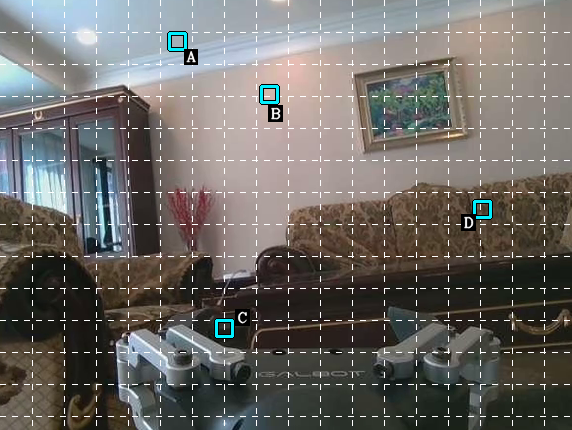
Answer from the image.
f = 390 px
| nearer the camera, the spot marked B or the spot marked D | The spot marked D |
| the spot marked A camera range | 3.20 m |
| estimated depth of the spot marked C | 2.96 m |
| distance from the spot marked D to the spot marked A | 2.67 m |
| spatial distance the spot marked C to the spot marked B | 1.90 m |
